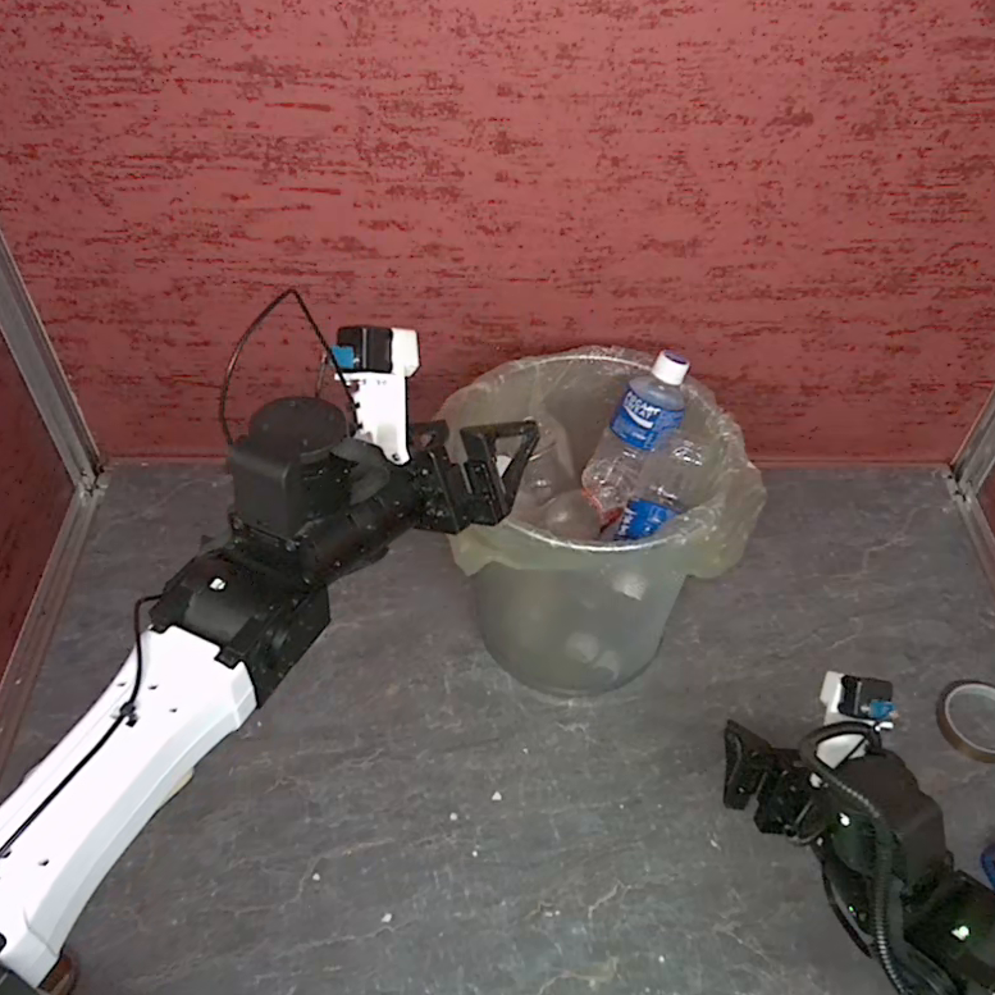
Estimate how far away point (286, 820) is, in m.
0.934
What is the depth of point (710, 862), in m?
0.906
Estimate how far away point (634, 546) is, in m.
0.783
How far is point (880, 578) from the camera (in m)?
1.130
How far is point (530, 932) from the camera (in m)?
0.862
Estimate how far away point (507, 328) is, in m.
1.095
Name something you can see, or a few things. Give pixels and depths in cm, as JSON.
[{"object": "tape roll", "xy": [984, 720], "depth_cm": 100.3}]
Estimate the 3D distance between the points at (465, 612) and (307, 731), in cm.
22.6
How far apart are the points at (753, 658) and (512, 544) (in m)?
0.391
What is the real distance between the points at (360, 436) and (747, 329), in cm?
63.7
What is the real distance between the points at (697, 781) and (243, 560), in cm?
57.7
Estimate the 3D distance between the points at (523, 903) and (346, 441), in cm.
53.0
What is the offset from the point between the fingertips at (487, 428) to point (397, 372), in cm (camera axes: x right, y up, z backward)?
-6.0, 2.6, 8.8
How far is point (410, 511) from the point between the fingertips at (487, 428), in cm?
11.6
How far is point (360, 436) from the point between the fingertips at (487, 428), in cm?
12.3
